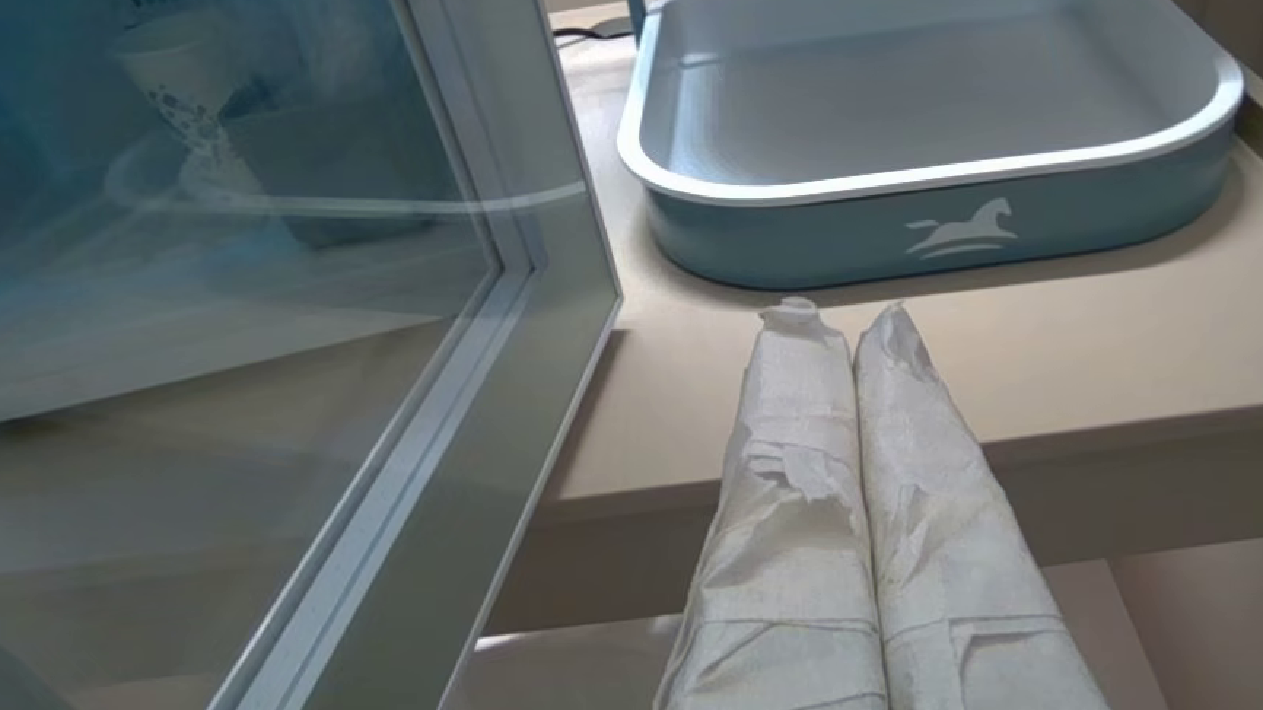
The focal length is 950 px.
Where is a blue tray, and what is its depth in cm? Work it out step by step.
Location: (938, 215)
Endpoints: (618, 154), (1237, 69)
Apparent size = √((1237 - 618)² + (154 - 69)²) = 625 px
True size ≈ 33.9 cm
Distance from the camera = focal length · true size / apparent size = 950 · 33.9 / 625 = 51.5 cm
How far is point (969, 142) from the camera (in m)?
0.60
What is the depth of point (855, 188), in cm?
46.7
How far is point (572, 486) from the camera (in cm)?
41.6
